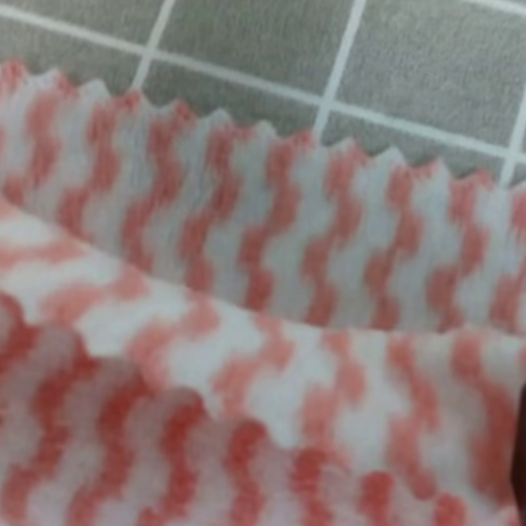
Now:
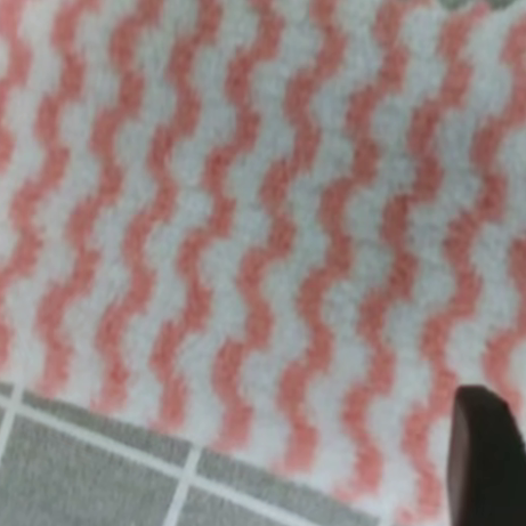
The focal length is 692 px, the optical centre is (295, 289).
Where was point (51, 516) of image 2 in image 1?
out of view
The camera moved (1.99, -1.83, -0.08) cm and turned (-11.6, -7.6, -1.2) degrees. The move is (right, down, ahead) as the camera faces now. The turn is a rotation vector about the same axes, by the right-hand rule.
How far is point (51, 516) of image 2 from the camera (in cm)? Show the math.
Match in image 1: out of view, so can't triangulate
Depth by eye ≈ 17.2 cm
